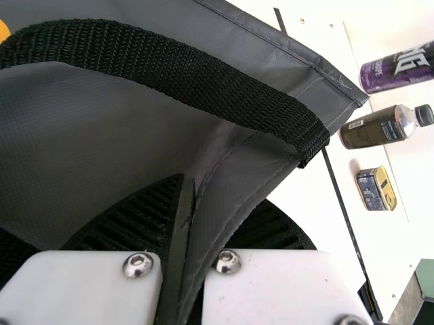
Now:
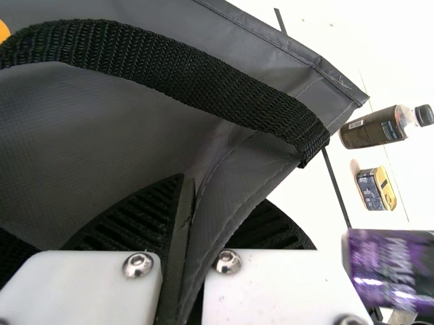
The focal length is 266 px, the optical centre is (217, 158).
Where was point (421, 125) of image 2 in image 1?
[421, 125]
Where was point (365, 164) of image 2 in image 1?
[365, 164]
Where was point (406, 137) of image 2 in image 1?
[406, 137]
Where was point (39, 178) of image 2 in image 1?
[38, 177]
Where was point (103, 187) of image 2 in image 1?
[101, 186]
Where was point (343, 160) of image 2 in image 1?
[343, 160]
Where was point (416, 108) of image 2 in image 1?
[416, 108]
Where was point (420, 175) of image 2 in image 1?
[420, 175]
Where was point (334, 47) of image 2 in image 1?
[334, 47]
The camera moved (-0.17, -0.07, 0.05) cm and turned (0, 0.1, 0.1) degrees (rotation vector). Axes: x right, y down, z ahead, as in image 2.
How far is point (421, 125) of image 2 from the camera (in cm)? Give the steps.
In image 1: (421, 125)
Lens distortion: small
Without the rotation = (421, 125) rotated by (0, -0.1, -0.1) degrees = (420, 125)
Disparity in x = 420 - 421 = -1 px, too small to triangulate
Estimated depth ≈ 47.4 cm
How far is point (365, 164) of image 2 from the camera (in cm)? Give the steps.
In image 1: (365, 164)
Lens distortion: small
Without the rotation = (365, 164) rotated by (0, -0.1, -0.1) degrees = (364, 164)
Disparity in x = 364 - 365 = -1 px, too small to triangulate
Estimated depth ≈ 62.9 cm
